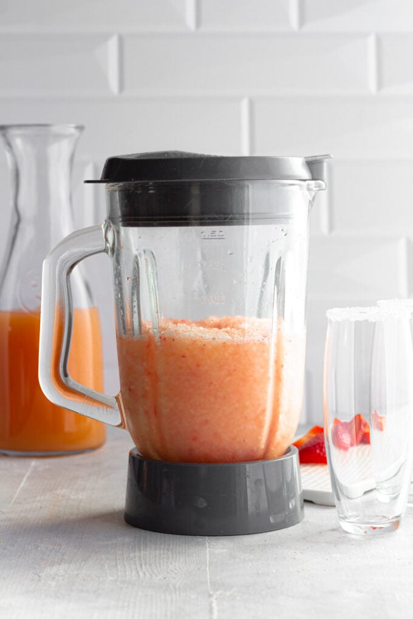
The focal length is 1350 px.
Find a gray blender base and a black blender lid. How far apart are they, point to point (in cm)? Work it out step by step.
Gray blender base: pixel (214, 496), depth: about 93.8 cm
Black blender lid: pixel (208, 167), depth: about 90.9 cm
Gap across the image: about 22.6 cm
Depth gap = 93.8 - 90.9 = 2.9 cm
Straight-line distance = sqrt(gap across the image^2 + depth gap^2) = sqrt(22.6^2 + 2.9^2) = 22.8 cm
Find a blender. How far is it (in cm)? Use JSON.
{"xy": [197, 334], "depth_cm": 93.6}
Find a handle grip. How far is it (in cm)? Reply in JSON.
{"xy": [63, 330], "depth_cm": 98.6}
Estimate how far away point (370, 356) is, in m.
0.918
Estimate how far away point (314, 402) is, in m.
1.386
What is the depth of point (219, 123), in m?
1.356
